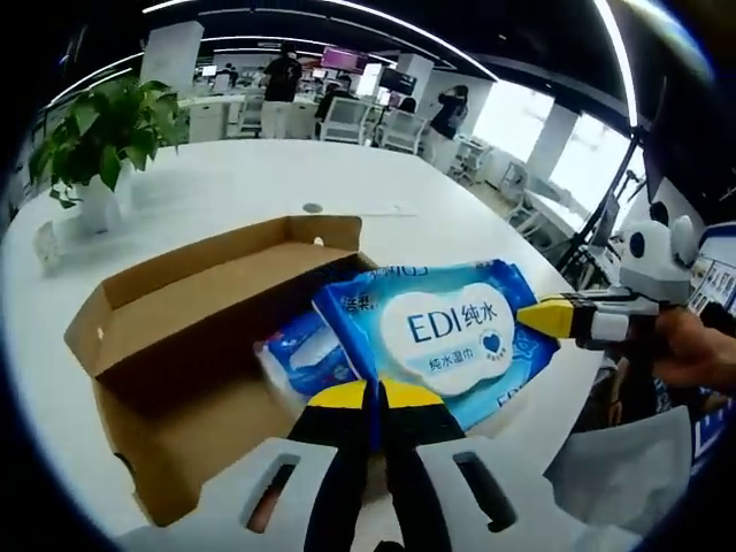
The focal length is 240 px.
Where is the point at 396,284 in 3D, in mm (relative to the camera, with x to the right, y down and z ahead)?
(12, 7, 150)

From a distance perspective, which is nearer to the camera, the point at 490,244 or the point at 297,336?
the point at 297,336

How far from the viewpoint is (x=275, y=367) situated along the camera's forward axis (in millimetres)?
180

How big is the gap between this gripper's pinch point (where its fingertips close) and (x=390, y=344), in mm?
16

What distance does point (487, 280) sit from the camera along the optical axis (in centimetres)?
18.1

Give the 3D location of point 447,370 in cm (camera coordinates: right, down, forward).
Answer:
(4.1, 5.6, 12.9)

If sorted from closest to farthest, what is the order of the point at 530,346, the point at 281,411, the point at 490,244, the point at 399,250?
the point at 530,346, the point at 281,411, the point at 399,250, the point at 490,244

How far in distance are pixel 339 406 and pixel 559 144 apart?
5448 mm

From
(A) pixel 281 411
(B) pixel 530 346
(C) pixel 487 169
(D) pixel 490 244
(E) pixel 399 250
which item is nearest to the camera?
(B) pixel 530 346

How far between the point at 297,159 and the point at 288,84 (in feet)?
7.073

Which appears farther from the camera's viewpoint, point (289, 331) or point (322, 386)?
point (289, 331)

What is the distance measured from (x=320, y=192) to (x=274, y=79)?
2392 millimetres

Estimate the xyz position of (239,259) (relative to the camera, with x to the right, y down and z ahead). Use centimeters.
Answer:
(-18.4, -2.0, 28.9)

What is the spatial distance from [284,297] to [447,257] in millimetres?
358

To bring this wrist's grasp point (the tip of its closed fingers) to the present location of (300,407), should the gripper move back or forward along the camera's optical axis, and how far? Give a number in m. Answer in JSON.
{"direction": "forward", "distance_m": 0.048}

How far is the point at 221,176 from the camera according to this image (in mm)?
480

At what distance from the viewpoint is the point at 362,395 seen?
9.3 cm

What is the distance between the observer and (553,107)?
10.000 feet

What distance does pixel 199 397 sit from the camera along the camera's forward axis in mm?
167

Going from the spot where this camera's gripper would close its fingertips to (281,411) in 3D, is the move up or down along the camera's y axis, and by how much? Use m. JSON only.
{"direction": "down", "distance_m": 0.080}

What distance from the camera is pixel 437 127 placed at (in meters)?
3.066

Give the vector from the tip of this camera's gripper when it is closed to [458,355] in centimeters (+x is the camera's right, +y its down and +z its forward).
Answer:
(5.2, -0.1, 1.2)

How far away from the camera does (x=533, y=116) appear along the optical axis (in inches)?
139.17

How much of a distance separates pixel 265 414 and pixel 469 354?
18.8 centimetres

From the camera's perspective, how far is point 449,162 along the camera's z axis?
382.5 centimetres

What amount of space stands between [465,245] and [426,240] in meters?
0.111

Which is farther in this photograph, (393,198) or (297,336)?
(393,198)
